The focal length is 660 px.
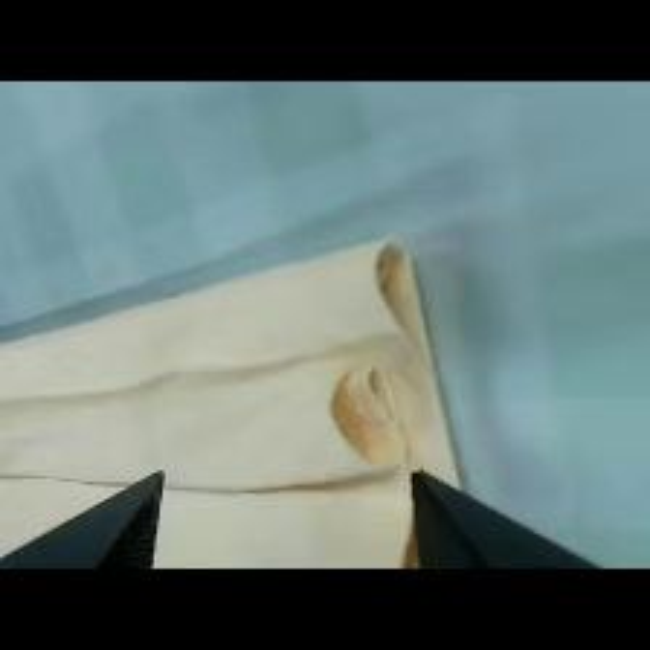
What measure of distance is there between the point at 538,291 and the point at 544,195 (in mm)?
25

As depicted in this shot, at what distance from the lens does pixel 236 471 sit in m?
0.284

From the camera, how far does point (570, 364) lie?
0.579 ft

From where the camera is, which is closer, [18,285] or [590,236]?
[590,236]

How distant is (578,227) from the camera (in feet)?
0.529

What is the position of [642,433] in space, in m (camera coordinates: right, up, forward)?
(0.093, -0.019, 0.172)

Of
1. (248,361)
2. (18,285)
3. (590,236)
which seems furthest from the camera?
(18,285)

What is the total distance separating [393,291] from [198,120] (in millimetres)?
91

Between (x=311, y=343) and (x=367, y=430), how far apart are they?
3.6cm

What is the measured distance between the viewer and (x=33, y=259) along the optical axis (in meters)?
0.323

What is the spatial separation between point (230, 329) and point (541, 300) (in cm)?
11.7

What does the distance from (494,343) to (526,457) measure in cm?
3.6

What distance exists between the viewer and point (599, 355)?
0.171 meters

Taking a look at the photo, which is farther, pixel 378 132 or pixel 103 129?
pixel 103 129

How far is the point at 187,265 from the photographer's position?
0.258 m

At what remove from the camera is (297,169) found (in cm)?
20.6

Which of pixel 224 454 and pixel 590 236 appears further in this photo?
pixel 224 454

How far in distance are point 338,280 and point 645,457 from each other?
0.100 m

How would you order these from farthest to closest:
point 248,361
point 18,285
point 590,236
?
point 18,285 > point 248,361 > point 590,236

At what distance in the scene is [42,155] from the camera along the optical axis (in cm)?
29.1

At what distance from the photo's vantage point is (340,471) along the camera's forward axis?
9.58 inches

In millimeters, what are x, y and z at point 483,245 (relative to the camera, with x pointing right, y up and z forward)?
(54, 31, 179)

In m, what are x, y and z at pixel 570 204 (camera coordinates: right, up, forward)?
(0.069, 0.038, 0.161)
